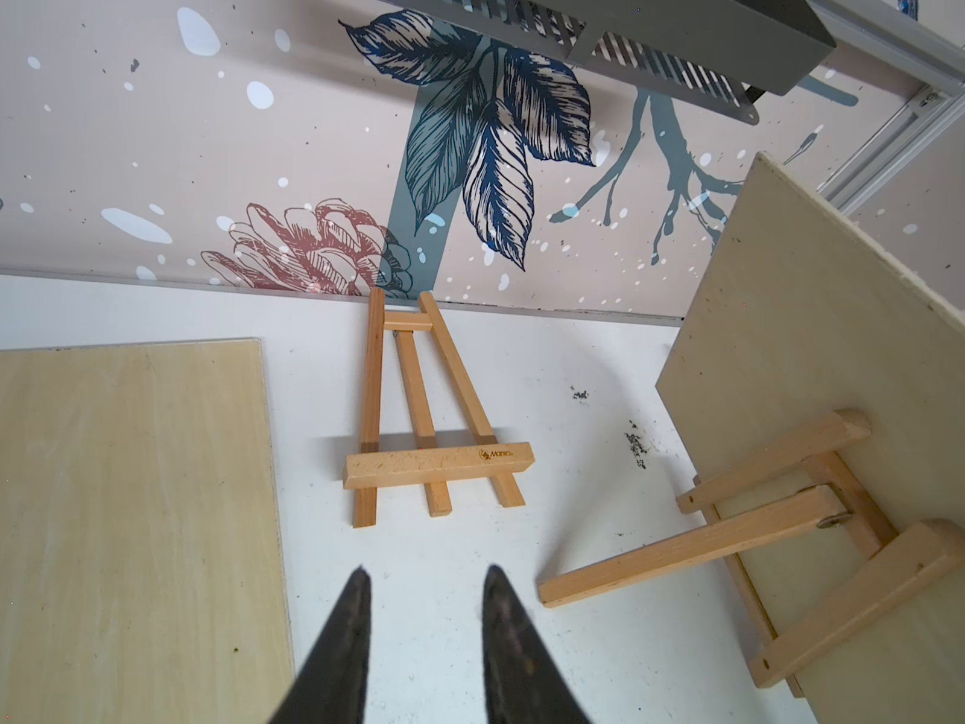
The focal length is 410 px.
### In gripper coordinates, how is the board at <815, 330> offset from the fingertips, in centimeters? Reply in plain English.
The hand-frame displacement from the fingertips to the board at <815, 330> is 25.8 centimeters to the right, 2.0 centimeters down and 18.4 centimeters forward.

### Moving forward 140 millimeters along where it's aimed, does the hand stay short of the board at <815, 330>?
yep

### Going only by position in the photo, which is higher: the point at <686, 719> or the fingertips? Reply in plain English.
In the photo, the fingertips appear higher than the point at <686, 719>.

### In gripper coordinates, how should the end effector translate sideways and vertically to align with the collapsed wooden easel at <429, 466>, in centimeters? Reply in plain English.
To line the gripper up with the collapsed wooden easel at <429, 466> in its own frame, it should move 0.5 centimeters to the right and 16.7 centimeters down.

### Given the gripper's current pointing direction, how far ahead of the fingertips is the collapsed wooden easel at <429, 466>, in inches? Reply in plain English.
The along-axis distance from the fingertips to the collapsed wooden easel at <429, 466> works out to 9.0 inches.

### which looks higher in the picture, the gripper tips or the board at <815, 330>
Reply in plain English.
The board at <815, 330> is higher in the picture.

